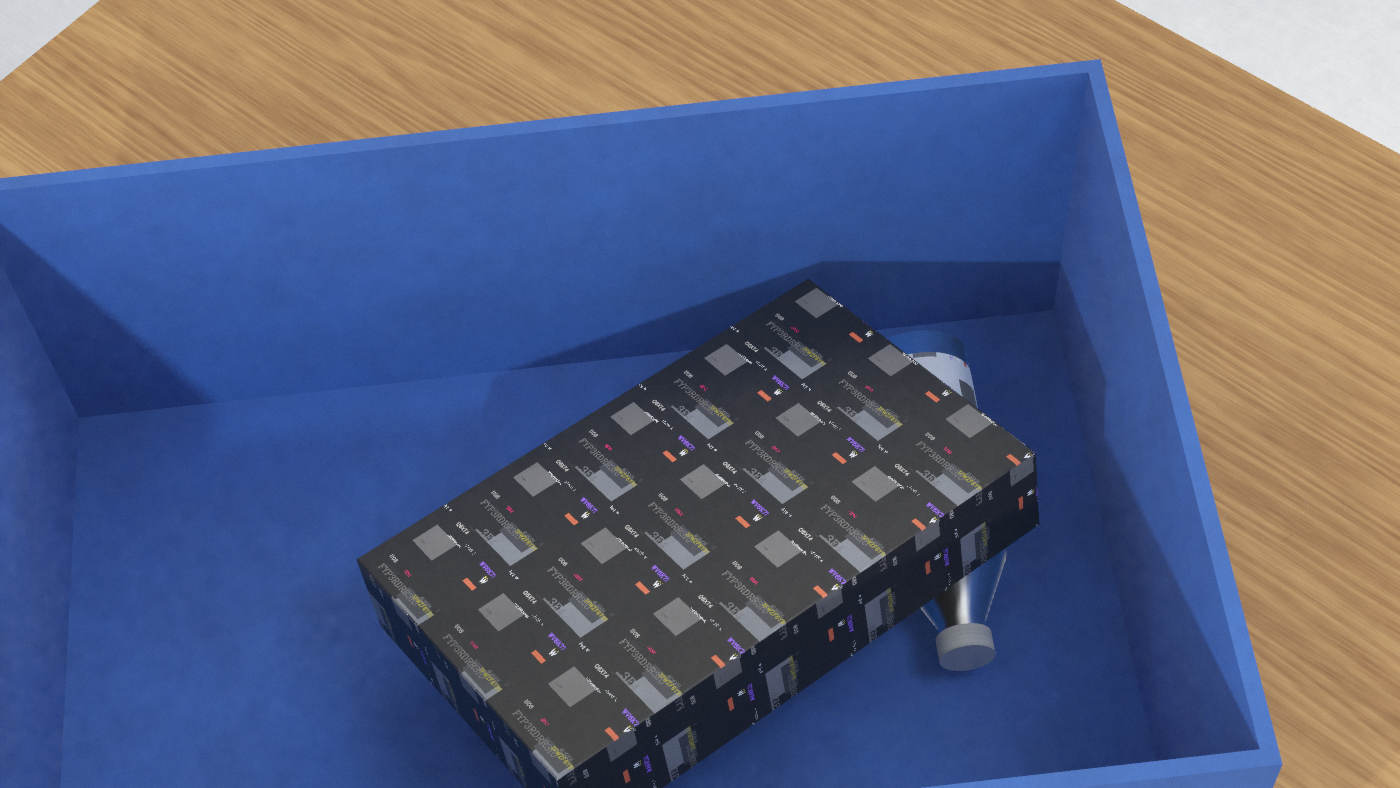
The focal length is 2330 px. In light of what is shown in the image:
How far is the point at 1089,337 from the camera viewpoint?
1.292 meters

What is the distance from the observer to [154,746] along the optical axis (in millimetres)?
1268

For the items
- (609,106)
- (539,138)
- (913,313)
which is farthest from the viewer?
(609,106)

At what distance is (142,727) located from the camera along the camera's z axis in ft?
4.181

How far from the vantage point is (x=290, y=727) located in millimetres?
1270

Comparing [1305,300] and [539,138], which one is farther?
[1305,300]

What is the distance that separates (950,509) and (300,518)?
39.2 cm

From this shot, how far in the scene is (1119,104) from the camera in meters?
1.483

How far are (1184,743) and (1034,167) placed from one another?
0.325m

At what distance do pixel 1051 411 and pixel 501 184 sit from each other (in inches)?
13.89

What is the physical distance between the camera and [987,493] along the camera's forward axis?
1.189 meters

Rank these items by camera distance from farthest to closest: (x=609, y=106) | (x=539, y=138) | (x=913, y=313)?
(x=609, y=106) > (x=913, y=313) > (x=539, y=138)

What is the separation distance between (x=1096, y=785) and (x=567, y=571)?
30.9 centimetres

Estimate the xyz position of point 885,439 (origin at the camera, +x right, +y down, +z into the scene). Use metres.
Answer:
(0.097, 0.024, 1.217)

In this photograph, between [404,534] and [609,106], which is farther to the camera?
[609,106]

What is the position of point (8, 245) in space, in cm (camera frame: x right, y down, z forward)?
(-36.8, -7.9, 124.2)

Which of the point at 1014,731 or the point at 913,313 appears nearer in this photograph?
the point at 1014,731

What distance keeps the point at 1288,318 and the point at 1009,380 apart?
17.4cm

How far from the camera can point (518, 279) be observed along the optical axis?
1.315m

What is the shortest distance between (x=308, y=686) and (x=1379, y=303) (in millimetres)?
666

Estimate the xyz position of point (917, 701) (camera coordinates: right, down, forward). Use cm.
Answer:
(11.8, 16.6, 126.2)

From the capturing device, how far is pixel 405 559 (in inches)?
47.40

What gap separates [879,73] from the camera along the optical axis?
1.506 meters
